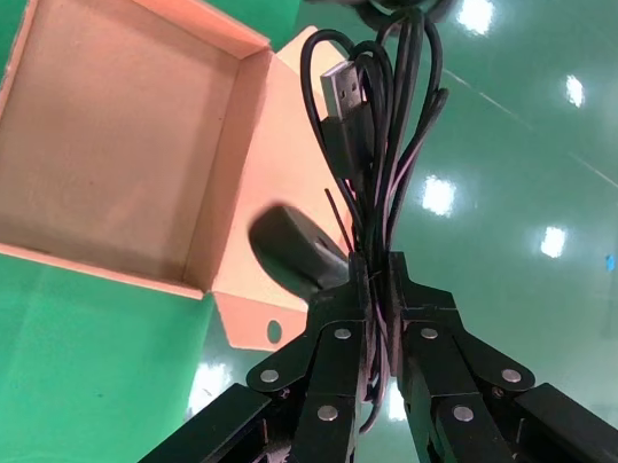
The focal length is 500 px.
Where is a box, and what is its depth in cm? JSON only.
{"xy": [150, 143], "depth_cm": 43.1}
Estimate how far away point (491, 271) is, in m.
0.736
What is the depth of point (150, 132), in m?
0.430
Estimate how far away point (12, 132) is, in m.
0.370
